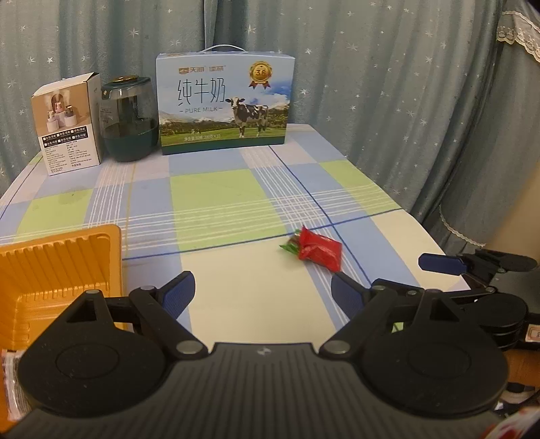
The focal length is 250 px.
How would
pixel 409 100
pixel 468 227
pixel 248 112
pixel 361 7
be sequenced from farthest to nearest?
pixel 468 227 → pixel 409 100 → pixel 361 7 → pixel 248 112

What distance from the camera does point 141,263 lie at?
28.3 cm

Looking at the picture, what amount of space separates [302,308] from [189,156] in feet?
1.212

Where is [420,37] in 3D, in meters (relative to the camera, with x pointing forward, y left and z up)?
(0.654, -0.606, 0.686)

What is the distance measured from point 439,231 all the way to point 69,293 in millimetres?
1468

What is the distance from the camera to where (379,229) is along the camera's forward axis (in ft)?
1.225

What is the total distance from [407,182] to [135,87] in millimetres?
1147

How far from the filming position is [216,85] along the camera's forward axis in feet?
1.426

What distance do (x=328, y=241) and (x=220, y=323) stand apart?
0.525ft

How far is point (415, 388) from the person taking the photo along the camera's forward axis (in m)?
0.039

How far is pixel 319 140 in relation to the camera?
61.3 cm

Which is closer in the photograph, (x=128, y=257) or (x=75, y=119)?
(x=128, y=257)

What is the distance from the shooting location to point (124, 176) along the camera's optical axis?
41.7 centimetres

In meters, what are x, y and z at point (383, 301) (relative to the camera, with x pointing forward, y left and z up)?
(0.084, -0.045, -0.033)

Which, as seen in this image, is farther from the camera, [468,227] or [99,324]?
[468,227]

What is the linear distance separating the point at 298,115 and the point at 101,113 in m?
0.559

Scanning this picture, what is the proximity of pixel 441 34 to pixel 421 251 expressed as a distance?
0.961 m

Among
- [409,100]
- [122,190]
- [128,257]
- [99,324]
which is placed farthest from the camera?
[409,100]

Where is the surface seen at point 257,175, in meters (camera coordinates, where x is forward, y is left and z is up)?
(0.455, 0.011, 0.071)

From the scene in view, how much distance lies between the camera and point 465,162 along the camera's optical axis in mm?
961

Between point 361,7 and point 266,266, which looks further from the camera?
point 361,7

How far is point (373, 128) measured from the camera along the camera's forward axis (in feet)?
3.093

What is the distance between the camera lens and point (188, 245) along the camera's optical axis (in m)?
0.314
